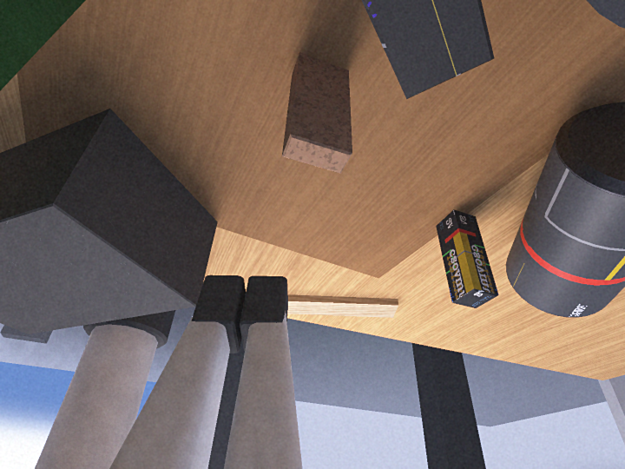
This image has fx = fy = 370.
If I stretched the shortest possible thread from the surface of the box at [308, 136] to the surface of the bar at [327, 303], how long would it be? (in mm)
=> 228 mm
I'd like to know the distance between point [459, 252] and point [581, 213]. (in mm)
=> 75 mm
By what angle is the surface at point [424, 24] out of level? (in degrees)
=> 0°
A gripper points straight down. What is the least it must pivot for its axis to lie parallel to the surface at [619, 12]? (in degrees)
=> 90°
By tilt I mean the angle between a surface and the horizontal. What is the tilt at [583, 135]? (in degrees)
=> 90°
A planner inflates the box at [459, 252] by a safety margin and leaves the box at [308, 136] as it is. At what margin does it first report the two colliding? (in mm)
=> 123 mm
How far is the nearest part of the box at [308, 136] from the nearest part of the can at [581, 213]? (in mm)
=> 104 mm
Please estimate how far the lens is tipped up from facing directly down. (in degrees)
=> 53°
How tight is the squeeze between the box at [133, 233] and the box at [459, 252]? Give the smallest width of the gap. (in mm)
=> 162 mm
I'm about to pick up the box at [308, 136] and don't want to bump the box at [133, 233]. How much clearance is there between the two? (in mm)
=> 101 mm
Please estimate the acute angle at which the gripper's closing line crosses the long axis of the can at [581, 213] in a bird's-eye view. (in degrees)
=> 78°
